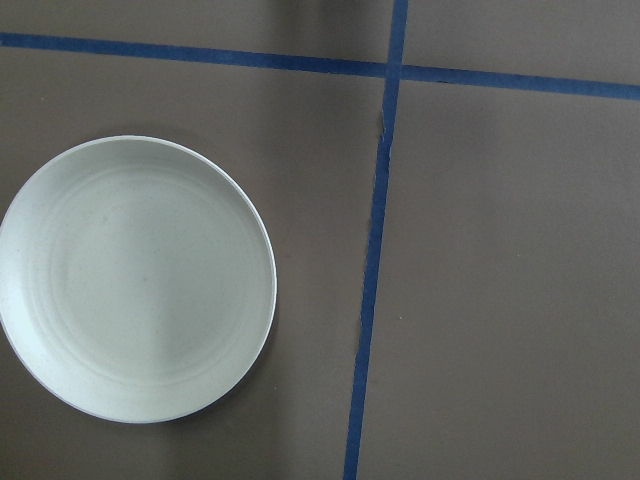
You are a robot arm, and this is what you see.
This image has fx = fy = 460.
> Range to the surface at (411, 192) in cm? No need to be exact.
Roughly 34 cm.
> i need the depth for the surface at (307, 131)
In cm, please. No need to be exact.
That's 34 cm.
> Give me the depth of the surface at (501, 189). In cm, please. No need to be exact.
Estimated at 33 cm.
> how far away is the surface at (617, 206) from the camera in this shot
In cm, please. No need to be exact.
That's 33 cm.
